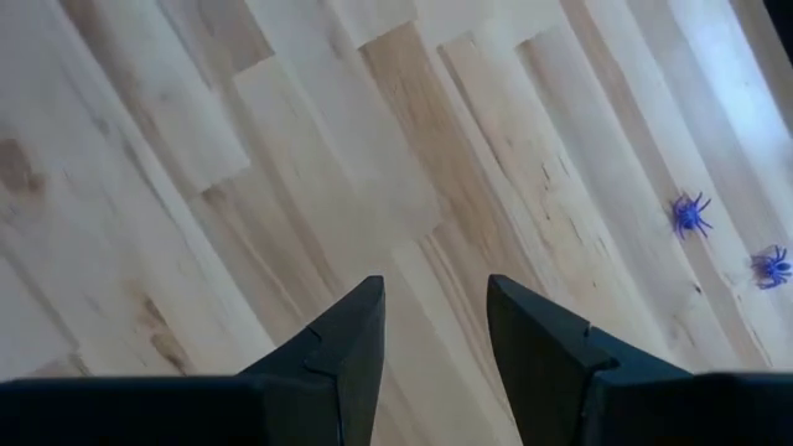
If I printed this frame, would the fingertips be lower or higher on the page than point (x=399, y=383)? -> Higher
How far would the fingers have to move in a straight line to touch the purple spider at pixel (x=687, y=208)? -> Approx. 25.7 cm
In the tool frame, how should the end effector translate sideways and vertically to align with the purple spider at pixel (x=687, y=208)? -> Right: 18.9 cm / down: 3.4 cm
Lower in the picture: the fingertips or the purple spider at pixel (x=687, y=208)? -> The fingertips
